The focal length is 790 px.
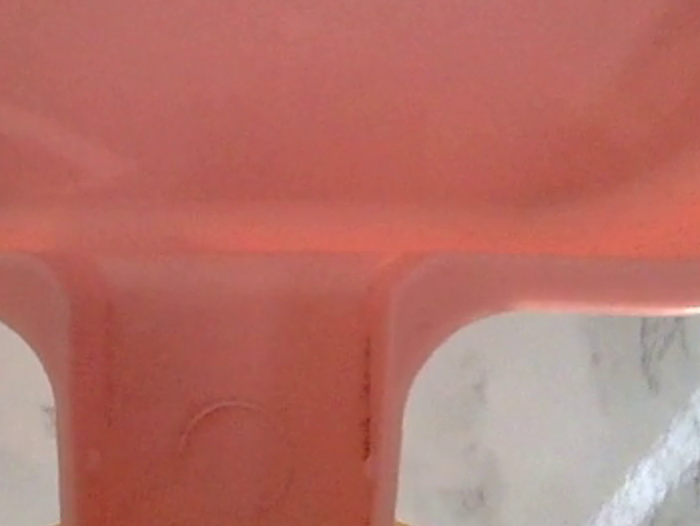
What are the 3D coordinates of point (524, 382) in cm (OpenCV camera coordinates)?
(4.5, 3.2, 21.3)

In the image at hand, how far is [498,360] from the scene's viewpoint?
213 mm

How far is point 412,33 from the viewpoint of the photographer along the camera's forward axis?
3.66 inches

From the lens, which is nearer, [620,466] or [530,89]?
[530,89]

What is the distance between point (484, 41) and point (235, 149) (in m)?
0.03

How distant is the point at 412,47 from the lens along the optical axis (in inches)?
3.67

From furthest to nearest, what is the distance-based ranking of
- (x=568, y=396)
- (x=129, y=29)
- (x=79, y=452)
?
(x=568, y=396) → (x=129, y=29) → (x=79, y=452)

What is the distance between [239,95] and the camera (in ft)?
0.30

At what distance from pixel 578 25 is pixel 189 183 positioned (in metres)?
0.05

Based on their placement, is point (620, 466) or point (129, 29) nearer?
point (129, 29)

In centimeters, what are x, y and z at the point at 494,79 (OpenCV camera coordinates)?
(1.6, -2.1, 9.5)

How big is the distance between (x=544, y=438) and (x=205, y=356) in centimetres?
17.4

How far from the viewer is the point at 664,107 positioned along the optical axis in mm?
96

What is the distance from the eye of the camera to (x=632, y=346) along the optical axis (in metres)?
0.21

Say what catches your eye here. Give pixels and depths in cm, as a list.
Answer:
- dustpan [233, 99]: 9.1 cm

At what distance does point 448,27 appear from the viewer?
0.09 meters

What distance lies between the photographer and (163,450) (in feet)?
0.18
